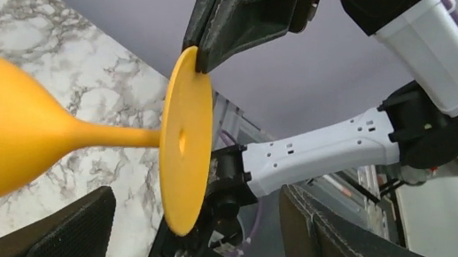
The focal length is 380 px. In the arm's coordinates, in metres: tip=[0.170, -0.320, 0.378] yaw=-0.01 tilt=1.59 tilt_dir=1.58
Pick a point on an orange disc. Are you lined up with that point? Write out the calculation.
Orange disc: at (186, 140)
Spot straight below the gripper: (187, 201)
Error right in the image ≈ -0.008 m
Error up in the image ≈ 0.021 m
Image right, in the arm's axes = (cos(yaw), sin(yaw)) = (cos(-0.01), sin(-0.01)) = (1.000, -0.010)
Image up, in the arm's axes = (-sin(yaw), cos(yaw)) = (0.010, 1.000)
Move = error right × image right + error up × image up = -0.008 × (1.000, -0.010) + 0.021 × (0.010, 1.000) = (-0.008, 0.021) m
Target = tip + move = (0.170, -0.320) + (-0.008, 0.021) = (0.162, -0.299) m
Length of the move = √((-0.008)² + 0.021²) = 0.022 m
Lined up (within 0.02 m)? 0.022 ≥ 0.02, so no
